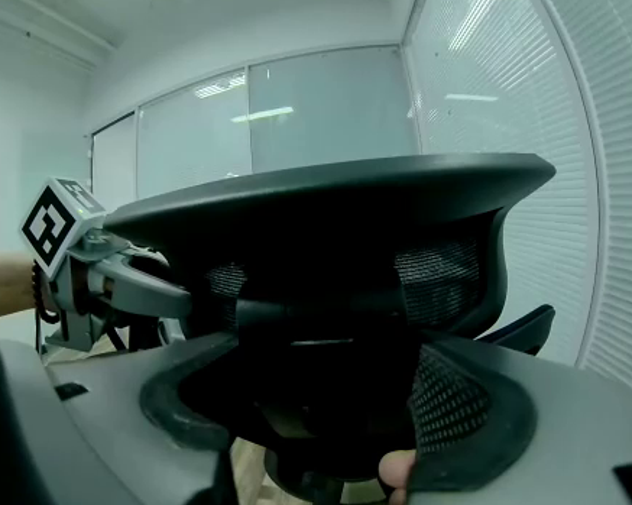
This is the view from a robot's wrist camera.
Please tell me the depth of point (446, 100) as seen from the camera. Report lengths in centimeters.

87

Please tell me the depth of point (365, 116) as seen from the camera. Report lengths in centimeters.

137

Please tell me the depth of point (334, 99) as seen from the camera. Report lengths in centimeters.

137

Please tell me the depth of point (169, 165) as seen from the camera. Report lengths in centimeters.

165

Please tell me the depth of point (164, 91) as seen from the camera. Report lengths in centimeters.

152

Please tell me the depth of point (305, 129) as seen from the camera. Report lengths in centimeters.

144

